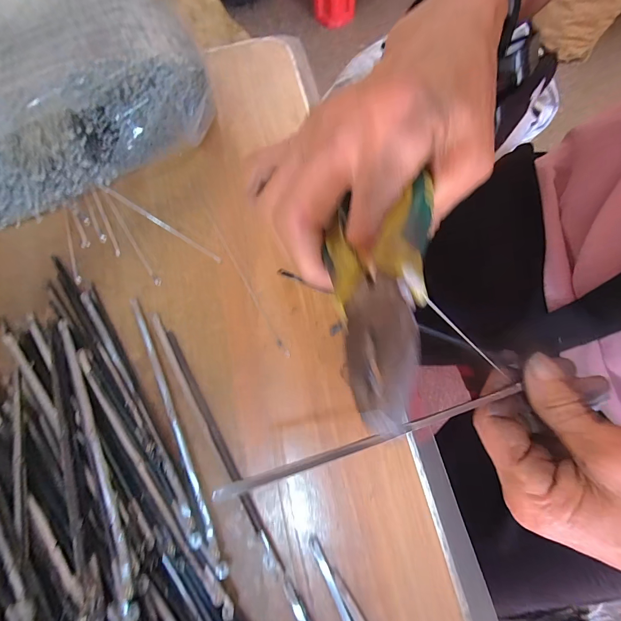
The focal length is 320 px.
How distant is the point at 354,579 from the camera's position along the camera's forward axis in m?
0.186

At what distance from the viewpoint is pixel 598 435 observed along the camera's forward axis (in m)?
0.144

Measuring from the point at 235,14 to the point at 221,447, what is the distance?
5.383ft

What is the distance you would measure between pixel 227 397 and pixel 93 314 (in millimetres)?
123

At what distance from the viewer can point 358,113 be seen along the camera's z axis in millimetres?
117

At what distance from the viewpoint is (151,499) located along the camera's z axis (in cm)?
19.2

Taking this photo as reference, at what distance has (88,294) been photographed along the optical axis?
0.806 ft

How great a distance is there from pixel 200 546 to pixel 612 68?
1.663 metres

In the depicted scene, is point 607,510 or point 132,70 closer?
point 607,510

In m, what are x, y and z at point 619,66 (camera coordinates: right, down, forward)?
(1.019, -0.806, 1.045)

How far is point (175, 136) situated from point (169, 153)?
1.4 centimetres

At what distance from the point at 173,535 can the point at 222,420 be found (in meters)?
0.067

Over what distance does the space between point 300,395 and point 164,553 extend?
11.7cm

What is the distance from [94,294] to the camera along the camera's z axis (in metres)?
0.247

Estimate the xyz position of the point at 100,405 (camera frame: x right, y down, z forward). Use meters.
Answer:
(-0.142, 0.064, 0.214)

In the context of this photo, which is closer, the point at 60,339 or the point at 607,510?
the point at 607,510

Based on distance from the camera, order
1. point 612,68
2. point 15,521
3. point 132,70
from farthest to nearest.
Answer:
point 612,68 → point 132,70 → point 15,521

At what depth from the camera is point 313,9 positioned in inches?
49.93

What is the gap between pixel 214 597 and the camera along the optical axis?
0.177 metres

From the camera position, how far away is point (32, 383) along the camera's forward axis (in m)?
0.220

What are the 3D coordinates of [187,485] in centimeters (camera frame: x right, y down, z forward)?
(-7.7, 10.9, 19.8)

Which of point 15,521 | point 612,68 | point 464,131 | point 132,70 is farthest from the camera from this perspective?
point 612,68

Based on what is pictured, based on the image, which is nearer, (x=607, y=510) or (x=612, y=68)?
(x=607, y=510)
